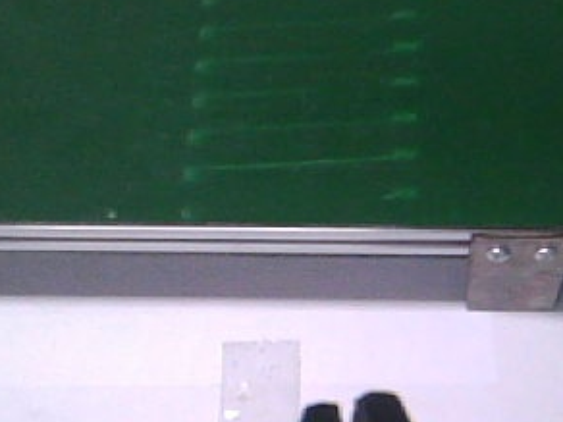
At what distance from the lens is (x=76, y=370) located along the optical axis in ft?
1.231

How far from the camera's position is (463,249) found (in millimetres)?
316

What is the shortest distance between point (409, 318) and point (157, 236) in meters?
0.108

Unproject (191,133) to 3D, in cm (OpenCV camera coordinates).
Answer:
(-3.1, -2.7, 33.3)

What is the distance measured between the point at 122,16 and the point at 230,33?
0.042 m

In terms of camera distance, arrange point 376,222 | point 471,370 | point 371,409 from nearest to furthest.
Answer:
point 371,409 → point 376,222 → point 471,370

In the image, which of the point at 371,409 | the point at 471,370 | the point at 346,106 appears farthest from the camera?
the point at 471,370

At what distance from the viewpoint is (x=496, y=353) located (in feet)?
1.172

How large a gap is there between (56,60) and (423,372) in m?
0.179

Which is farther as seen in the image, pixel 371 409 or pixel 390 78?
pixel 390 78

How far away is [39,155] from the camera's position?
13.27 inches

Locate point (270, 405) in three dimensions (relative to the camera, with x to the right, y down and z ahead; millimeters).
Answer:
(-4, 74, 360)

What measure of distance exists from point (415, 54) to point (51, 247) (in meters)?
0.145

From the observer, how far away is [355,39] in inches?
13.46

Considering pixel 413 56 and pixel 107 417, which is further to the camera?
pixel 107 417

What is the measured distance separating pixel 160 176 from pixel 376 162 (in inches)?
2.91

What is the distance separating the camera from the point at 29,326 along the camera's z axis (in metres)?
0.385

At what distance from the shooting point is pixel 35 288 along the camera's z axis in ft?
1.287

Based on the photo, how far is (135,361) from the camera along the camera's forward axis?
0.374 metres

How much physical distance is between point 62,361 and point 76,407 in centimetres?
2.0

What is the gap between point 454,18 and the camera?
1.118ft

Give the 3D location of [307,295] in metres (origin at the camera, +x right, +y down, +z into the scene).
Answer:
(0.010, 0.034, 0.377)

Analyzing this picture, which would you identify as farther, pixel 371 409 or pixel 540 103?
pixel 540 103
